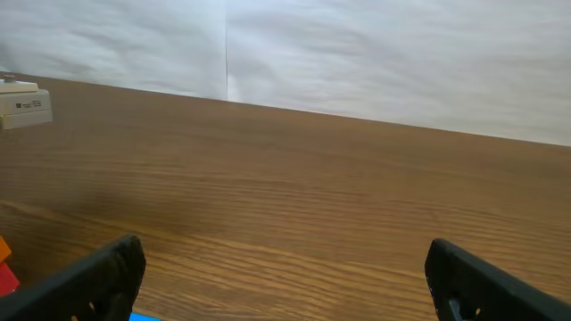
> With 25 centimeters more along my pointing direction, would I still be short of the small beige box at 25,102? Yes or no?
no
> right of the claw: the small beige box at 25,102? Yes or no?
no
